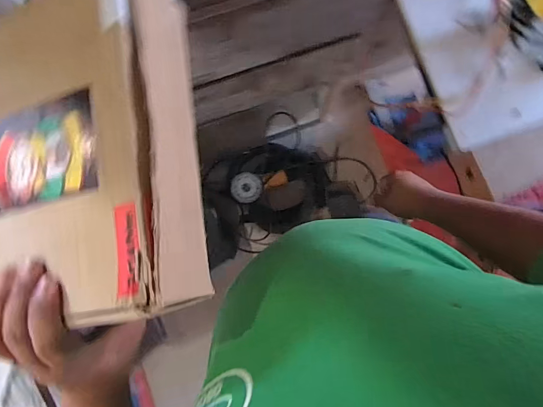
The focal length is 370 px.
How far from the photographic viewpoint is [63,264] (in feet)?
0.94

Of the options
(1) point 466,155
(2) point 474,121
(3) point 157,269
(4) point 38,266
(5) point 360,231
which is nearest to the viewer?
(3) point 157,269

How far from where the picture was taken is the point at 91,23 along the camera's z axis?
30.8 cm

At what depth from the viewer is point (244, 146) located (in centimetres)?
139.8

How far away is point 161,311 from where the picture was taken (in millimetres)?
253

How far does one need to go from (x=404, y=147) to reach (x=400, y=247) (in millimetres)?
1121

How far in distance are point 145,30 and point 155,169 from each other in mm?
106

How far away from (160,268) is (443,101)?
2.006ft

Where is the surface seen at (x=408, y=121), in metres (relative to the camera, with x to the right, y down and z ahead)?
(0.551, -0.327, 1.437)

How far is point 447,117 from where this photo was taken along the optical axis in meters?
0.66

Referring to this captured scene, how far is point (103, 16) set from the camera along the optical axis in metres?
0.30

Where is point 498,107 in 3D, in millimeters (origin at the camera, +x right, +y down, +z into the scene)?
(430, -182, 663)

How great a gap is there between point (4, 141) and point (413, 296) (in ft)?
1.10

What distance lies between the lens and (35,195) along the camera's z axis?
0.31 meters

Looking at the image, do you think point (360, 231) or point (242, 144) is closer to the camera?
point (360, 231)

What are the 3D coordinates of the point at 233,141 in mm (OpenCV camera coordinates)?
(-131, -224, 1384)

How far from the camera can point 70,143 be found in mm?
295

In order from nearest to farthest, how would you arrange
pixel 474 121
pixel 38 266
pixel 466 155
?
pixel 38 266 < pixel 474 121 < pixel 466 155

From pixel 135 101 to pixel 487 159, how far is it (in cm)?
129.6

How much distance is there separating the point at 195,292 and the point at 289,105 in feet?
3.74

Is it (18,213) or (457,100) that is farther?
(457,100)

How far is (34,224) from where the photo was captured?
303 millimetres

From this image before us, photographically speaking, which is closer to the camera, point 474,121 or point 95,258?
point 95,258
